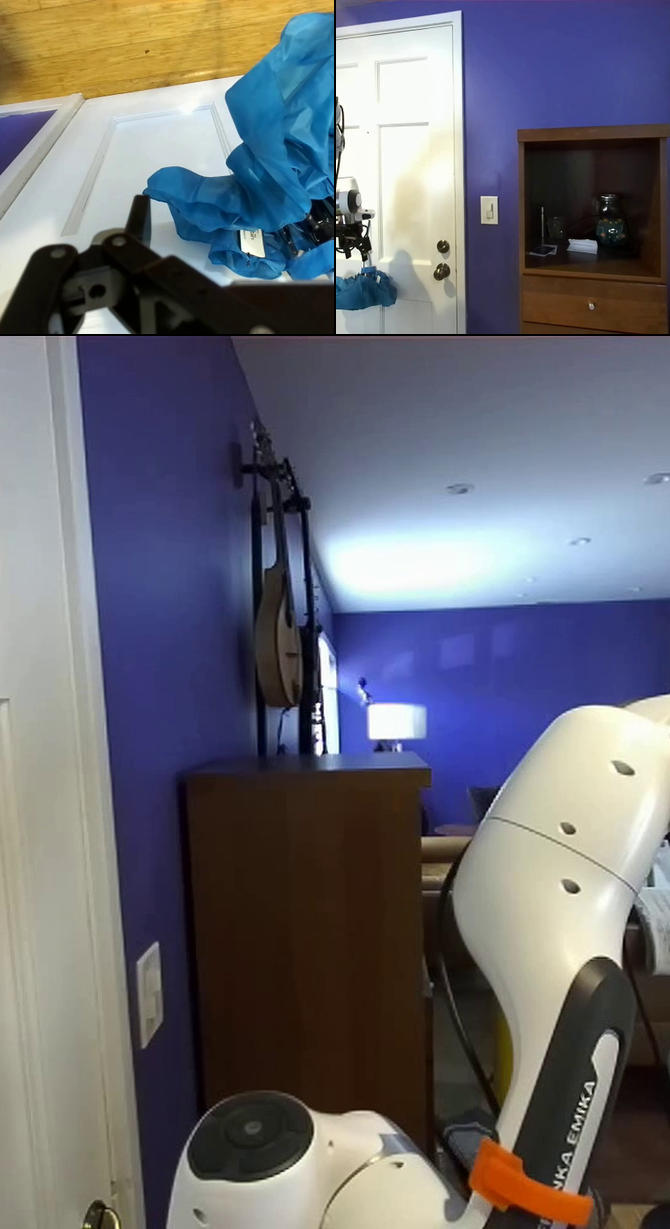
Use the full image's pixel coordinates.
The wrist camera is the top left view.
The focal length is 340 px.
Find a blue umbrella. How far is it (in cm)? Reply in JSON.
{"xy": [310, 121], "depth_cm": 32.9}
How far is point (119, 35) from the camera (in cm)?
112.7
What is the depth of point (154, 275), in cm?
9.0
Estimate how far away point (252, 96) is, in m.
0.307
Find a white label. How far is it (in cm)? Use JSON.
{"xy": [252, 243], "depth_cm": 38.0}
